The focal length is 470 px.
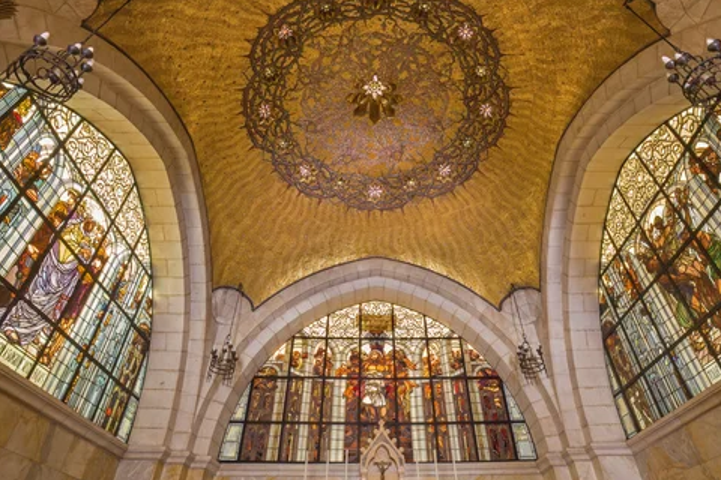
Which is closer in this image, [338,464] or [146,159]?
[146,159]

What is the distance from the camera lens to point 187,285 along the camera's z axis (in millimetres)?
8825

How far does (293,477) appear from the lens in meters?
9.46

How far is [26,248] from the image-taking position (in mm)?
5983

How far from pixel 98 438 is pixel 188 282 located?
9.15ft

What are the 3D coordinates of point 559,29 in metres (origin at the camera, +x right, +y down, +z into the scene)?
(2.71, -2.88, 6.08)

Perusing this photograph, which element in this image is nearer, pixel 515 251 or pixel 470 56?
pixel 470 56

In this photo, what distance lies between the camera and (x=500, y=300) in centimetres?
975

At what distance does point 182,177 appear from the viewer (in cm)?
796

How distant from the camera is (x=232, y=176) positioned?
843 cm

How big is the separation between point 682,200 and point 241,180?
7.09 metres

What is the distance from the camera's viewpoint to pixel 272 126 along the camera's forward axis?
8054 millimetres

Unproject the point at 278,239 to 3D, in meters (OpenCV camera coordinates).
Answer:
(-1.64, -0.03, 9.55)

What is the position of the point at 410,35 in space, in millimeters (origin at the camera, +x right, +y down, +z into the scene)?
(785, -3189, 7070)

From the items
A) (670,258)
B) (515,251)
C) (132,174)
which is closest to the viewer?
(670,258)

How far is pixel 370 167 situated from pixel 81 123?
15.6 feet

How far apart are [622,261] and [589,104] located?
285 cm

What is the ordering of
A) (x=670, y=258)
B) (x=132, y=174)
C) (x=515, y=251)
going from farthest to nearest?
(x=515, y=251)
(x=132, y=174)
(x=670, y=258)

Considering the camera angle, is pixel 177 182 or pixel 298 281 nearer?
pixel 177 182

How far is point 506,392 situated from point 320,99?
7.69 meters

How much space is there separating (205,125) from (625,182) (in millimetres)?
6959

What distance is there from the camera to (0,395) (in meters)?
5.54

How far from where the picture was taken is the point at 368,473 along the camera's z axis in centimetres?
827
